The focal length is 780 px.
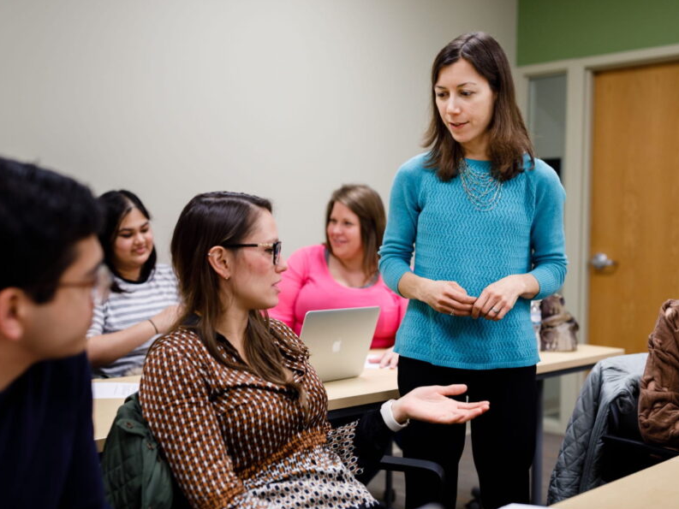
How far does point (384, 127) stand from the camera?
13.9ft

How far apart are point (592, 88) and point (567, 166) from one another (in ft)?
1.59

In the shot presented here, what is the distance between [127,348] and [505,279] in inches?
50.1

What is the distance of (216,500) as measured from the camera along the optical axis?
1.36 m

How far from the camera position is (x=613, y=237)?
452cm

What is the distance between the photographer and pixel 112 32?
314 centimetres

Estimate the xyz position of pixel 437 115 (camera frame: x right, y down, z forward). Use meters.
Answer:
(0.26, -0.36, 2.03)

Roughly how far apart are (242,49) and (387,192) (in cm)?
118

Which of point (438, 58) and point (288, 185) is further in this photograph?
point (288, 185)

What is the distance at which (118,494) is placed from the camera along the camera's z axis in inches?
54.6

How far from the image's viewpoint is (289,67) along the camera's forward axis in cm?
376

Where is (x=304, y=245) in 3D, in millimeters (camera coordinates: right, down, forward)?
(-172, -42, 3869)

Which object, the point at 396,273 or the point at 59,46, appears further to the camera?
the point at 59,46

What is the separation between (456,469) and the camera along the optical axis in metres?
1.95

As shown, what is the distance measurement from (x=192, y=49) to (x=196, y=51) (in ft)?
0.07

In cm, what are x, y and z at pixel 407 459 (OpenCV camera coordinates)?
(15, 44, 168)

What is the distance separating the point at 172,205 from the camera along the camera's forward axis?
11.0 feet

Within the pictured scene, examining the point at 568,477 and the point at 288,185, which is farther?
the point at 288,185

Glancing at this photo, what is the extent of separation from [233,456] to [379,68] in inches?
121

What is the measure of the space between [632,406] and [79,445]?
1.53 meters

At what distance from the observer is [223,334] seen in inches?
61.5

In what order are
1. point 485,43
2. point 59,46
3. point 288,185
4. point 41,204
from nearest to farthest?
point 41,204 → point 485,43 → point 59,46 → point 288,185

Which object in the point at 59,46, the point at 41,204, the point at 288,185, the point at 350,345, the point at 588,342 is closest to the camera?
the point at 41,204
